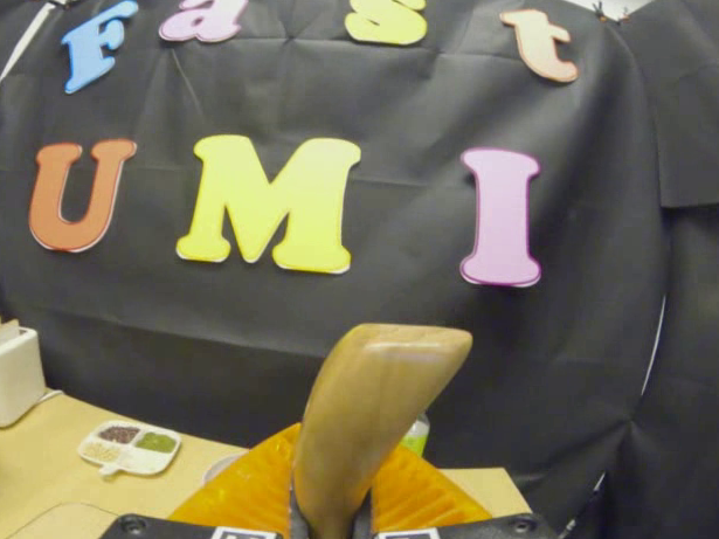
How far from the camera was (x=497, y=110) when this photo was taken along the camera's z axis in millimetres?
703

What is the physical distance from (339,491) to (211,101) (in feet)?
2.756

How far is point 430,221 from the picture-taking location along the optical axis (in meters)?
0.694

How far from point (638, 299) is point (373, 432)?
0.894m

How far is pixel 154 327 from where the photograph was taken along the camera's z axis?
26.17 inches

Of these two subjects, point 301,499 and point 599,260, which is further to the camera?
point 599,260

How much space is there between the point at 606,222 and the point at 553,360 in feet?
1.174

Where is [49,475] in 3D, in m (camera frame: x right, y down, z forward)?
(-0.426, 0.327, 0.310)

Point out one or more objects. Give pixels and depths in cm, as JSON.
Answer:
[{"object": "wooden spoon", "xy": [377, 402], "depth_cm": 7.5}]

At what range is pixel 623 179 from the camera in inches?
27.37

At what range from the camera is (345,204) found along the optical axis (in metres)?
0.703

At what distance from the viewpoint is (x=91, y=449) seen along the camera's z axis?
16.03 inches

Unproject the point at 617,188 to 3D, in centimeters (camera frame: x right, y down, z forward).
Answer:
(59.6, -21.2, 69.6)

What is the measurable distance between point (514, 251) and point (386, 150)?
0.333m

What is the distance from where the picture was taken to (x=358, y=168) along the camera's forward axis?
708 mm

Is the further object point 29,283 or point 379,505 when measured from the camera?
point 29,283

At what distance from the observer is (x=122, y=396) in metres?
0.651
